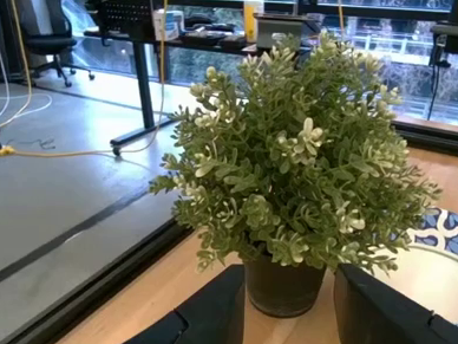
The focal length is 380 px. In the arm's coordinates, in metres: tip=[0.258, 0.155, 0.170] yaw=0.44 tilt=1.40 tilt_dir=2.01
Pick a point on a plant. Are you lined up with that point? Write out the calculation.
Plant: at (296, 163)
Where the gripper would land, going straight down: below the picture
Offset right in the picture ≈ 0.013 m
Offset up in the picture ≈ 0.130 m
Picture right, in the arm's axes = (cos(yaw), sin(yaw)) = (cos(0.44), sin(0.44)) = (0.905, 0.426)
Picture up, in the arm's axes = (-sin(yaw), cos(yaw)) = (-0.426, 0.905)
Move = offset right × picture right + offset up × picture up = 0.013 × (0.905, 0.426) + 0.130 × (-0.426, 0.905) = (-0.044, 0.123) m
New position = tip + move = (0.258, 0.155) + (-0.044, 0.123) = (0.214, 0.278) m
Distance to move = √((-0.044)² + 0.123²) = 0.131 m
Lined up (within 0.02 m)? 0.131 ≥ 0.02, so no
